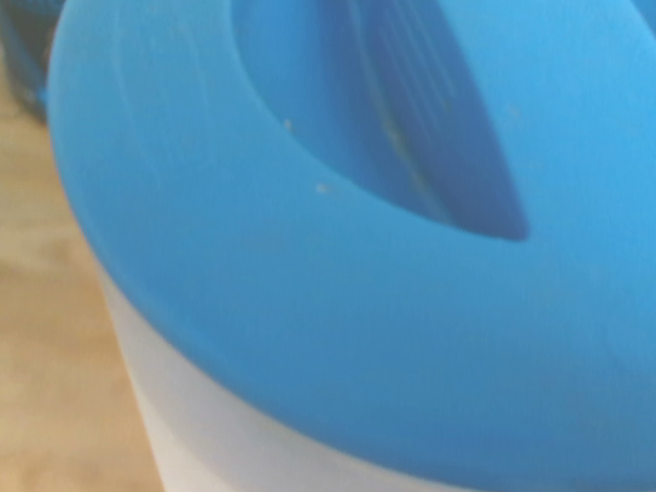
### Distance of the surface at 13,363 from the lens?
43cm

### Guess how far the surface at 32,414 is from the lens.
42cm

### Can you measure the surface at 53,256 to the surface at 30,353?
6cm

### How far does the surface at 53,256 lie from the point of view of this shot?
47cm

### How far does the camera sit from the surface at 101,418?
42cm

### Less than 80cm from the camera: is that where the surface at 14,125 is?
Yes

